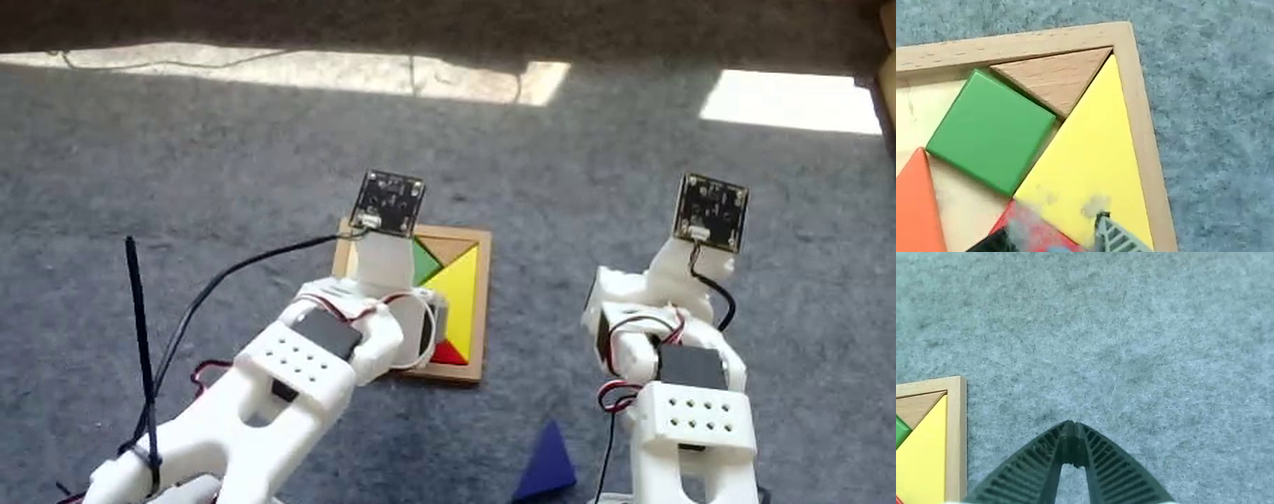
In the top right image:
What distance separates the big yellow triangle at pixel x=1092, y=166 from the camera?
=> 14.6 cm
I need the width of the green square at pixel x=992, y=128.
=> 3.6 cm
